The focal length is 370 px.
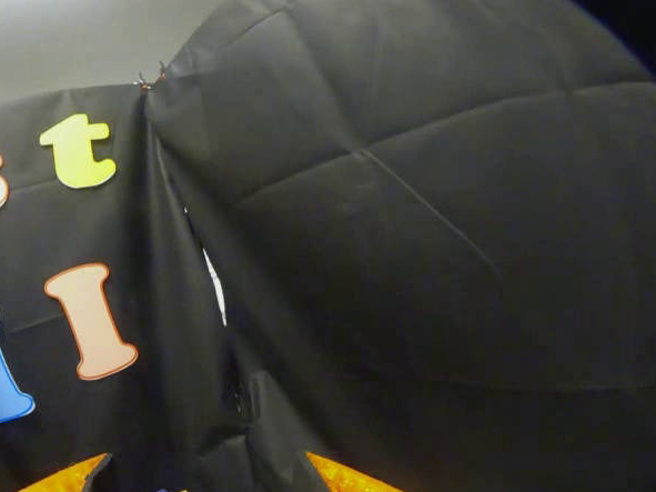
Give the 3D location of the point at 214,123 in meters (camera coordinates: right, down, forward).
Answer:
(-0.219, -0.307, 0.703)

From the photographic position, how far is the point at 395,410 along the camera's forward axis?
533mm

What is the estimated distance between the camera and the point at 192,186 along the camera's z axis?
2.782 ft

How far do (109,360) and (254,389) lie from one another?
0.39 metres

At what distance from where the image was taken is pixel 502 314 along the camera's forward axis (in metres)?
0.38

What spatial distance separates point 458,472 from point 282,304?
19.34 inches

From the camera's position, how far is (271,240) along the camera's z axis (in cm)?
64.8

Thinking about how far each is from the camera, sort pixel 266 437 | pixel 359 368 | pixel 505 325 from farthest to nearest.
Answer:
pixel 266 437, pixel 359 368, pixel 505 325

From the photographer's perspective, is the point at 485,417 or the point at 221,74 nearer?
the point at 485,417

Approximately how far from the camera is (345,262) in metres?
0.54

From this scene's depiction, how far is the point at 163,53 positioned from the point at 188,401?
4.533 ft

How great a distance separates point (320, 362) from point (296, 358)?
0.07m

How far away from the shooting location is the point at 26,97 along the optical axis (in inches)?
27.58

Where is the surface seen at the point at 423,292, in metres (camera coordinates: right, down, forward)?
(0.127, 0.062, 0.452)

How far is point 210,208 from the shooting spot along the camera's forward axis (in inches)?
31.61

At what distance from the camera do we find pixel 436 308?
0.44m

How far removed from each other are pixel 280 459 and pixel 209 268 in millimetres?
609

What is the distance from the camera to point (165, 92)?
35.00 inches

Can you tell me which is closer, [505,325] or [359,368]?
[505,325]

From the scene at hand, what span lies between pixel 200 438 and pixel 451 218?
34.68 inches

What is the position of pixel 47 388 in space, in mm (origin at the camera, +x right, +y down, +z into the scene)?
(-632, 362, 562)

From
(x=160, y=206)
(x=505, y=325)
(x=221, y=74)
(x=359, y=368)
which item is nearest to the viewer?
(x=505, y=325)
